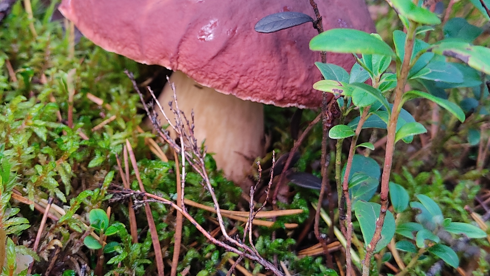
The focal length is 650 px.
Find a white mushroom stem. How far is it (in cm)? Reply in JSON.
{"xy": [219, 123], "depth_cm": 28.2}
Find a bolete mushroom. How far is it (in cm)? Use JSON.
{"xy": [211, 20], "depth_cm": 22.8}
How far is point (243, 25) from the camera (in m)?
0.229
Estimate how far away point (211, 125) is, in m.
0.283
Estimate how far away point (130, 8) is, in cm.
23.9
